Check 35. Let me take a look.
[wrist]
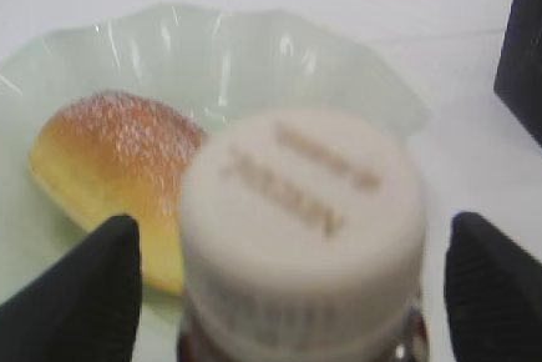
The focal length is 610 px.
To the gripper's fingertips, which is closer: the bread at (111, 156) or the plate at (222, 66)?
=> the bread
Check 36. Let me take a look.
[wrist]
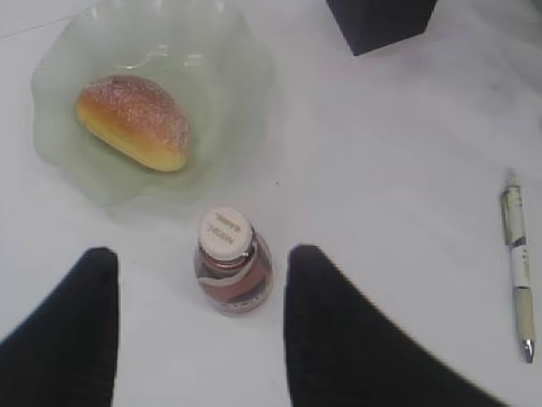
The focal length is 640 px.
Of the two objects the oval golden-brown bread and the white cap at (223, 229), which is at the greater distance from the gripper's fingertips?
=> the oval golden-brown bread
